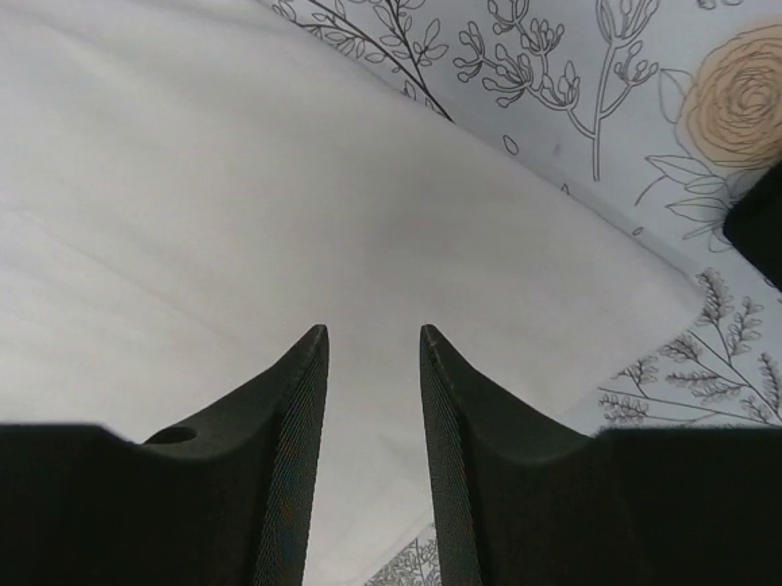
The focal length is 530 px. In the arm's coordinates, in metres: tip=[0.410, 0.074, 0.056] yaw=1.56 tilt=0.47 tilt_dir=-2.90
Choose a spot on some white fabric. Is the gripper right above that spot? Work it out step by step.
White fabric: at (183, 187)
Spot straight below the gripper: (388, 274)
Error right in the image ≈ -0.071 m
Error up in the image ≈ 0.029 m
Image right, in the arm's axes = (cos(yaw), sin(yaw)) = (cos(1.56), sin(1.56)) = (0.011, 1.000)
Image up, in the arm's axes = (-sin(yaw), cos(yaw)) = (-1.000, 0.011)
Move = error right * image right + error up * image up = -0.071 * (0.011, 1.000) + 0.029 * (-1.000, 0.011) = (-0.030, -0.071) m
Goal = tip + move = (0.410, 0.074) + (-0.030, -0.071) = (0.380, 0.003) m
Distance to move = sqrt((-0.030)^2 + (-0.071)^2) = 0.077 m
Lined up (within 0.02 m)? 0.077 >= 0.02, so no
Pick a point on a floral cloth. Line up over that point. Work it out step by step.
Floral cloth: at (636, 66)
Spot straight below the gripper: (388, 274)
Error right in the image ≈ 0.070 m
Error up in the image ≈ 0.070 m
Image right, in the arm's axes = (cos(yaw), sin(yaw)) = (cos(1.56), sin(1.56)) = (0.011, 1.000)
Image up, in the arm's axes = (-sin(yaw), cos(yaw)) = (-1.000, 0.011)
Move = error right * image right + error up * image up = 0.070 * (0.011, 1.000) + 0.070 * (-1.000, 0.011) = (-0.069, 0.071) m
Goal = tip + move = (0.410, 0.074) + (-0.069, 0.071) = (0.341, 0.145) m
Distance to move = sqrt((-0.069)^2 + 0.071^2) = 0.099 m
Lined up before moving (within 0.02 m)? 0.099 >= 0.02, so no
